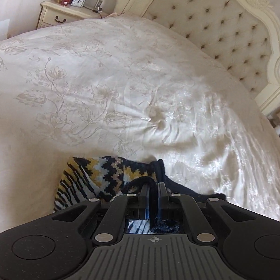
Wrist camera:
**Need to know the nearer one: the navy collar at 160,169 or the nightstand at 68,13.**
navy collar

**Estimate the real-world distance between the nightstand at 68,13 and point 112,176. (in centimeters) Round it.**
135

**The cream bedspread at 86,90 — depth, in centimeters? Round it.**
35

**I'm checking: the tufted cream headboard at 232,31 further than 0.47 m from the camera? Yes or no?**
yes

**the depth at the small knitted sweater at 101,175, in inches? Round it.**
10

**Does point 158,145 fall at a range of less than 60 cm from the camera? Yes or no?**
yes

